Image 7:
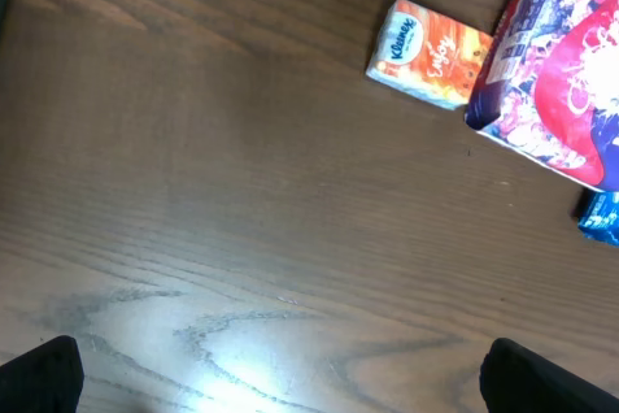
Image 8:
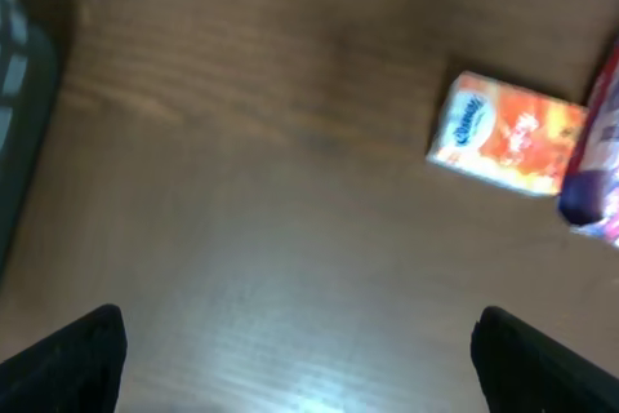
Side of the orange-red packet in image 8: right.
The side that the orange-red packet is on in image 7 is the right.
